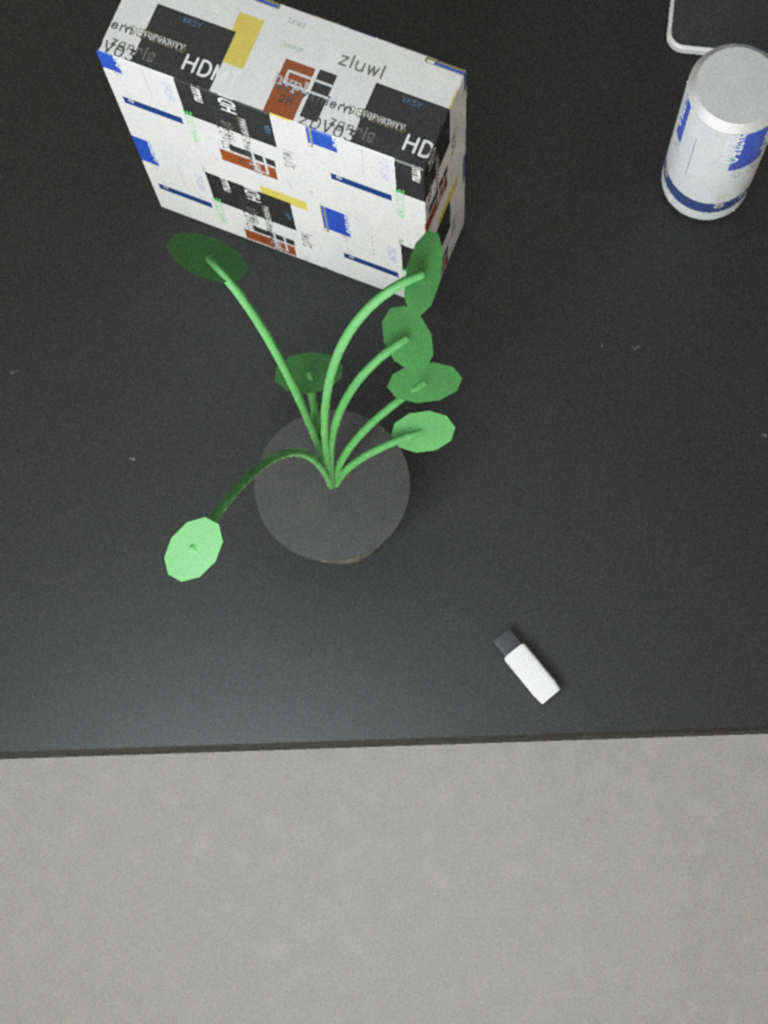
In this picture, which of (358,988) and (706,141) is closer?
(706,141)

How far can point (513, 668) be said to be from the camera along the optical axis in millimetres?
1043

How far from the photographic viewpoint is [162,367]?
1.10 meters

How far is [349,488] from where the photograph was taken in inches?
39.28

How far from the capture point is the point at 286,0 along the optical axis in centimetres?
114.5

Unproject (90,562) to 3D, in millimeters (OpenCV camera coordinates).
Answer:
(-174, 30, 1074)

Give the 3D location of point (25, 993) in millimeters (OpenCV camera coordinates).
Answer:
(-370, 497, 1868)

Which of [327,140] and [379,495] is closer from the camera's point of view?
[327,140]

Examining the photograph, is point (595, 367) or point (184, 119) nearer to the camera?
point (184, 119)

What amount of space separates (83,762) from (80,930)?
0.568 ft

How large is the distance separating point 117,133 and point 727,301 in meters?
0.39

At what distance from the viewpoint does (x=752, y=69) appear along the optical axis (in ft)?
3.21

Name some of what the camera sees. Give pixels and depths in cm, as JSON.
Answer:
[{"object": "plug", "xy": [526, 666], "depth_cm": 104.1}]

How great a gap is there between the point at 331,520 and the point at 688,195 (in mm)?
295

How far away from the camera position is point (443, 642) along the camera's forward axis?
41.57 inches

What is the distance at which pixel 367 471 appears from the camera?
1.00m

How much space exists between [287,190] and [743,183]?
10.61 inches

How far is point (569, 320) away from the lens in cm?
109.4
